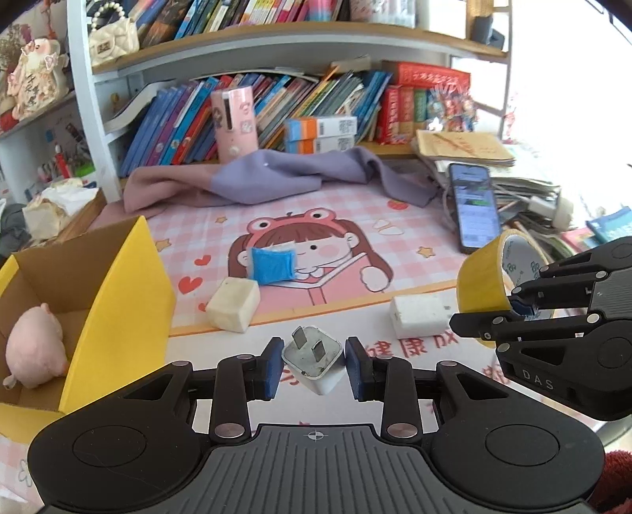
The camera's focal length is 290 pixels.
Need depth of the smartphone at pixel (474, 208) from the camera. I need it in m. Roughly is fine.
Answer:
0.40 meters
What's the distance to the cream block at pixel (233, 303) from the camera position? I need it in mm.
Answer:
288 millimeters
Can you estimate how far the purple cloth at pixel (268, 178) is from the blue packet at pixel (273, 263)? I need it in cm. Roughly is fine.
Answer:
22 centimeters
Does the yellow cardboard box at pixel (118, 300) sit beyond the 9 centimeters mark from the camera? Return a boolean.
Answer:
true
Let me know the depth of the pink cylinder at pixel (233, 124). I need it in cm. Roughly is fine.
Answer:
49 centimeters
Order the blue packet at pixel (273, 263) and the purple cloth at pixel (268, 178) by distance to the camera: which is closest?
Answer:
the blue packet
